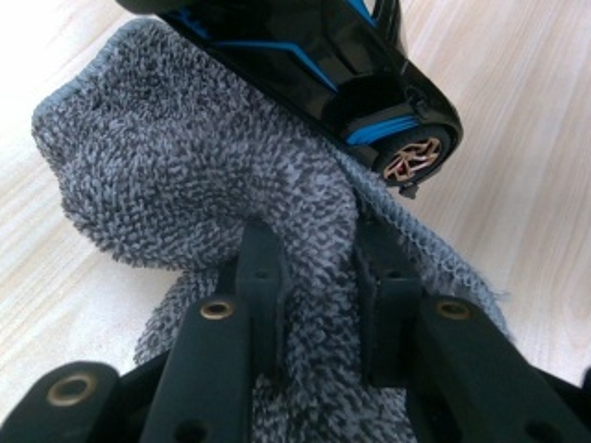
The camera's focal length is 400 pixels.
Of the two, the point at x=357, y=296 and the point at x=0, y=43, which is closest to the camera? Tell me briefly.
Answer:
The nearer one is the point at x=357, y=296.
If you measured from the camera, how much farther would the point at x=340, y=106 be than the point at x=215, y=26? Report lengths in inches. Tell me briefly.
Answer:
Something like 0.8 inches.
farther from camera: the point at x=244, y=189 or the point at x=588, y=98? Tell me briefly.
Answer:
Looks like the point at x=588, y=98.
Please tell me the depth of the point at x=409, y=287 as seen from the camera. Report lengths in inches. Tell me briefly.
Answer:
It's about 2.8 inches away.
